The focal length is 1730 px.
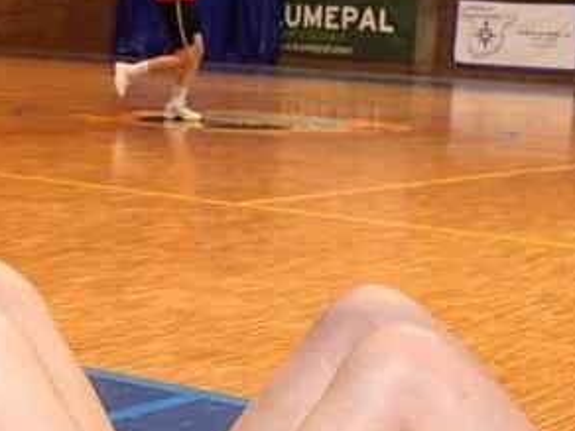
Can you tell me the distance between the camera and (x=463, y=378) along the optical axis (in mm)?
1962

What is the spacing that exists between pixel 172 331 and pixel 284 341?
29 cm

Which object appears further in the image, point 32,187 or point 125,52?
point 125,52

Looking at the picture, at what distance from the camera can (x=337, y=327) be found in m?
2.31

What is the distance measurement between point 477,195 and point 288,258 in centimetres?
203

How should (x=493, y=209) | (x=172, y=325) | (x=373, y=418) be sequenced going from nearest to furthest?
1. (x=373, y=418)
2. (x=172, y=325)
3. (x=493, y=209)

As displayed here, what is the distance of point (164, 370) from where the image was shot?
3.95 meters

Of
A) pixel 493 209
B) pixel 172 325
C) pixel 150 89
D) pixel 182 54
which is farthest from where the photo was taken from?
pixel 150 89

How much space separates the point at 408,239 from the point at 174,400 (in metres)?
2.57

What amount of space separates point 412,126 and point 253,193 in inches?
155

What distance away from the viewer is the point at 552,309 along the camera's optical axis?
4.91 m

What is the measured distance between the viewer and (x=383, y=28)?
1800 cm

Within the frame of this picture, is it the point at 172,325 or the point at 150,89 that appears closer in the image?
the point at 172,325

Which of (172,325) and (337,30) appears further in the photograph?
(337,30)

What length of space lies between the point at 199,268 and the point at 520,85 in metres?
11.7

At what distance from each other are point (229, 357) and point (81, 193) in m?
3.00

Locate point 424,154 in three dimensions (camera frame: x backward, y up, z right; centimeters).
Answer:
(-923, 32, 72)

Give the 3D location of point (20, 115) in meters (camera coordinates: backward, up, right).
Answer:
(-10.78, 0.63, -1.67)

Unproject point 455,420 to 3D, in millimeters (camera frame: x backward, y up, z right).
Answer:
(-1939, -230, 189)

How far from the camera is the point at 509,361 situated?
4.24m

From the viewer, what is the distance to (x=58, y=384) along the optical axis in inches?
93.2

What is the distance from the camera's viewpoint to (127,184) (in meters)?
7.39

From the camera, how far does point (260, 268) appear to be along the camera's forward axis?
5.40m
